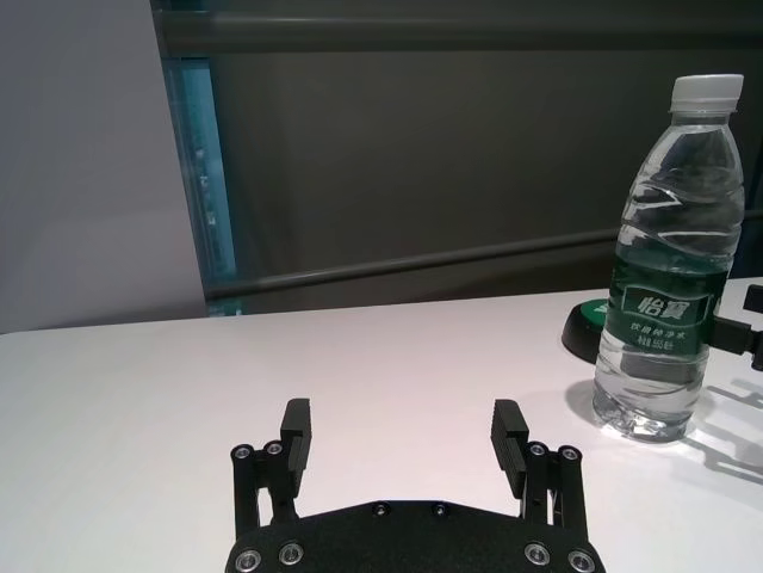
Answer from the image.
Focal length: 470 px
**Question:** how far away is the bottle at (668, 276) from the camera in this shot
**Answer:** roughly 10.9 inches

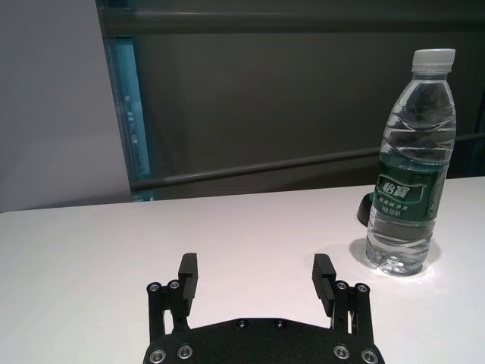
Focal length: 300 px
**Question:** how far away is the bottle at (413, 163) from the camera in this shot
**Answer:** roughly 11.0 inches

